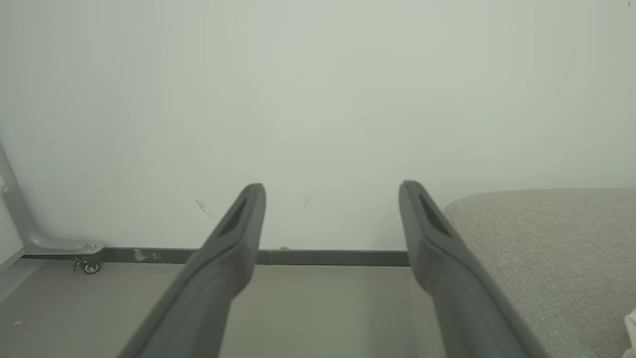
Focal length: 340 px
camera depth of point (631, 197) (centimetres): 43.0
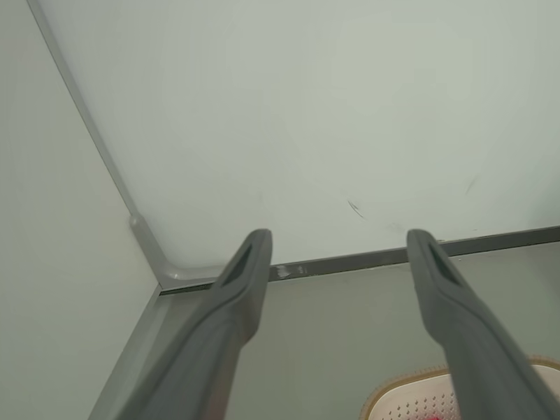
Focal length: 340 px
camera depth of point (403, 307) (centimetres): 73.5
